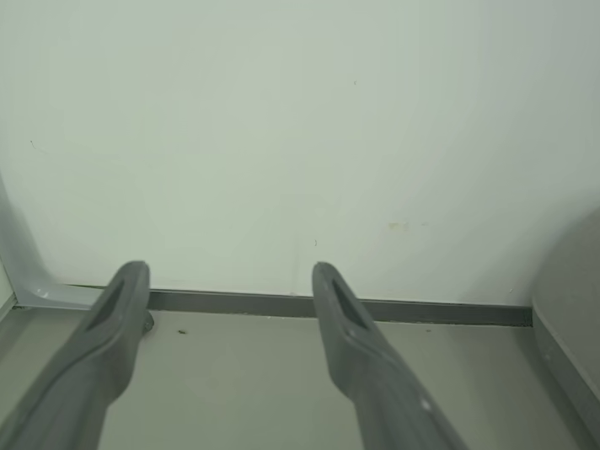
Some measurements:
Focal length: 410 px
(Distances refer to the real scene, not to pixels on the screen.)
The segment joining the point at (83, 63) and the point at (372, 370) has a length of 23.1 inches.
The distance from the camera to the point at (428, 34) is 22.2 inches.
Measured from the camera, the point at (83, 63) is 20.7 inches away.
